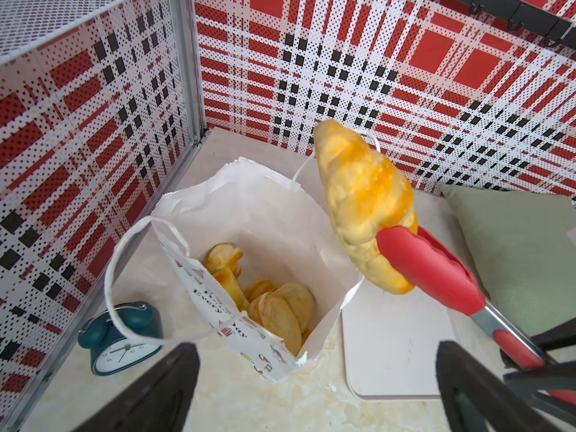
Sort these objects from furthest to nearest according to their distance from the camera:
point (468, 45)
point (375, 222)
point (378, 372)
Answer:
1. point (468, 45)
2. point (378, 372)
3. point (375, 222)

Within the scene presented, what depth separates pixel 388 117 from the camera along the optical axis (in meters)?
0.647

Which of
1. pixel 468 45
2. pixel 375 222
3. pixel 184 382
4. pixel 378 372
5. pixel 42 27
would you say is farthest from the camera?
pixel 468 45

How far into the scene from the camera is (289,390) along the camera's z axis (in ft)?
1.385

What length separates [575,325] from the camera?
0.516ft

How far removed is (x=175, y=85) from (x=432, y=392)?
0.822m

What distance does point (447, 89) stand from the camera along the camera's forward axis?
559 mm

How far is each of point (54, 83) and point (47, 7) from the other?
0.150 meters

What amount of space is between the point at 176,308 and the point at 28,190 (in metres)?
0.254

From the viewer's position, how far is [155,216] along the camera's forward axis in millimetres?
270

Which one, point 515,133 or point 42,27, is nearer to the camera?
point 42,27

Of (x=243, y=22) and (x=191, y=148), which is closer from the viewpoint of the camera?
(x=243, y=22)

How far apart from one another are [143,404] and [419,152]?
807mm

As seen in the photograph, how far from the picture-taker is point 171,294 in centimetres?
48.3

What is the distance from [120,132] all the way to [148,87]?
4.35 inches

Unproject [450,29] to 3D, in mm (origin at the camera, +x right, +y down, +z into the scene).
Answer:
(333, -358, 469)

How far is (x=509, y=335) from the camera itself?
16.1cm

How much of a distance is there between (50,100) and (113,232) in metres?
0.257

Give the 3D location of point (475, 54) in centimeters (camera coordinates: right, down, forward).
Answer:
(40.7, -32.7, 49.2)

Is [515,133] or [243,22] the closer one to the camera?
[243,22]

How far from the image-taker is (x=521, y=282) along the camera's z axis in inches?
19.17

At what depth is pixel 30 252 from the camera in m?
0.375

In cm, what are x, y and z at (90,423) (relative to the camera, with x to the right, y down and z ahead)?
(-4.6, 4.6, 6.5)
